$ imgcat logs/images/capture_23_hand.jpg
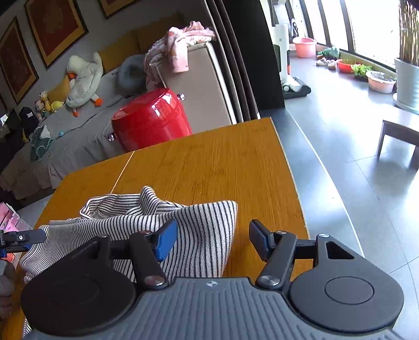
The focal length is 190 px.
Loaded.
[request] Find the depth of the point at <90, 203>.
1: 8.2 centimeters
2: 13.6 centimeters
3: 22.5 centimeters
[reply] 3
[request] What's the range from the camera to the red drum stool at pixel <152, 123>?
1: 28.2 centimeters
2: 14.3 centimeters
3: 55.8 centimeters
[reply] 3
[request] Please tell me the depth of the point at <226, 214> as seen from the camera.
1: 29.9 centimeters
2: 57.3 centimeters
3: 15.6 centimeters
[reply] 3
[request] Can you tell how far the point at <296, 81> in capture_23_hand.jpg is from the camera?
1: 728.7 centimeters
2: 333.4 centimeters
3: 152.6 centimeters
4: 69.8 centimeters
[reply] 3
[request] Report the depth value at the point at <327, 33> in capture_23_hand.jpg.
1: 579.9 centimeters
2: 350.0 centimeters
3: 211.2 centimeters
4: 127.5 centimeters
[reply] 3
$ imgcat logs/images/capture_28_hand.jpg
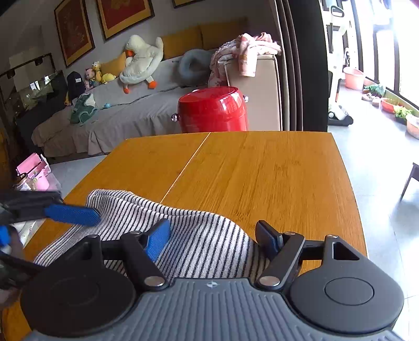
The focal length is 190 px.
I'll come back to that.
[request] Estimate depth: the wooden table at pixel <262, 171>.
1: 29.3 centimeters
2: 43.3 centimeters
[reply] 1
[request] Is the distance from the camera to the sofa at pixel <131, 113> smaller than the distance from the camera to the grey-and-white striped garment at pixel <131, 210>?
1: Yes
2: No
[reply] 2
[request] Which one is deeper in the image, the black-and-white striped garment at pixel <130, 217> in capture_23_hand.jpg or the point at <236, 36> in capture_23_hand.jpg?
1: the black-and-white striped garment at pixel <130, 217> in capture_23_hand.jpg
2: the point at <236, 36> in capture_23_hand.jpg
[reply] 2
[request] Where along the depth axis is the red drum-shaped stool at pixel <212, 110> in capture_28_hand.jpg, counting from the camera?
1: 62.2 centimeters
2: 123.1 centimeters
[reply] 1
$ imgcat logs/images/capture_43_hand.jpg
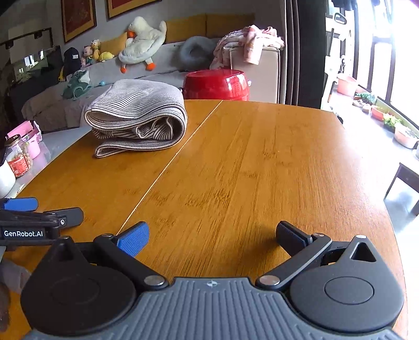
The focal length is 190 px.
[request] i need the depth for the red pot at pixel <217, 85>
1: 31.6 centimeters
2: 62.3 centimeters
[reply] 2
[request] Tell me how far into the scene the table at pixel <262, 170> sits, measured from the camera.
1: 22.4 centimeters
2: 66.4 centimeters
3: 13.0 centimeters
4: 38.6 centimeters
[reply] 1
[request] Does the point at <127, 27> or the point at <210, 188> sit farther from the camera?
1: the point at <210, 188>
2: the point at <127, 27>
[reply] 2
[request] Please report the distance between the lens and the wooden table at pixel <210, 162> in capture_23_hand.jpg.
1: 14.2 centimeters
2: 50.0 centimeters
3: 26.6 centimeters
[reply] 3
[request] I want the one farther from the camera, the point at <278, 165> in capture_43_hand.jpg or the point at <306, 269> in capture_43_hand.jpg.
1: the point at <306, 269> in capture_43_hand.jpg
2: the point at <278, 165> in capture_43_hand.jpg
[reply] 2
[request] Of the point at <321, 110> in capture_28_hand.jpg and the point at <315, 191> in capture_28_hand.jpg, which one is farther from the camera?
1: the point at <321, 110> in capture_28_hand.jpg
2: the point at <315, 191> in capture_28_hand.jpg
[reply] 1
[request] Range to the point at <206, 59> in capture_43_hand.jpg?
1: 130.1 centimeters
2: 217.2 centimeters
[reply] 1
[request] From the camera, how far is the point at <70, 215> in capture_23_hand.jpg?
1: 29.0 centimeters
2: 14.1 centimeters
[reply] 1
